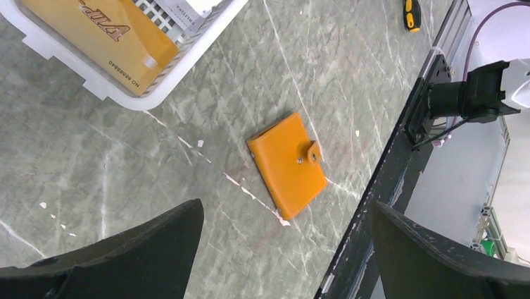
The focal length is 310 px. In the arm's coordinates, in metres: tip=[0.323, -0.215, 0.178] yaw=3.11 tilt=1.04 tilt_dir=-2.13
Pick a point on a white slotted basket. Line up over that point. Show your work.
White slotted basket: pixel (44, 40)
Where the gripper would land: (170, 183)
Error right in the picture ~ -0.088 m
Error up in the picture ~ 0.092 m
Picture right, in the arm's axes = (cos(yaw), sin(yaw)) = (cos(3.11), sin(3.11)) = (-1.000, 0.032)
Picture up, in the arm's axes = (-sin(yaw), cos(yaw)) = (-0.032, -1.000)
Move = error right * picture right + error up * picture up = -0.088 * (-1.000, 0.032) + 0.092 * (-0.032, -1.000) = (0.085, -0.095) m
New position = tip + move = (0.323, -0.215) + (0.085, -0.095) = (0.408, -0.310) m
Length of the move = sqrt(0.085**2 + (-0.095)**2) = 0.127 m
Already lined up (within 0.02 m)? 0.127 >= 0.02, so no
